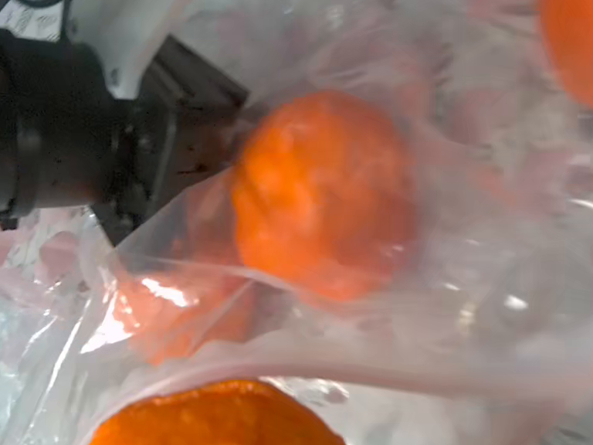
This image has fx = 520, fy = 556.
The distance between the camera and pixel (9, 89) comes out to 154 mm.
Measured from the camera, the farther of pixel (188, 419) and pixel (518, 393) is pixel (518, 393).
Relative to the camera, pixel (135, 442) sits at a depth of 78 mm.
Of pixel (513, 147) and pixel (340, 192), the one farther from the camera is pixel (513, 147).
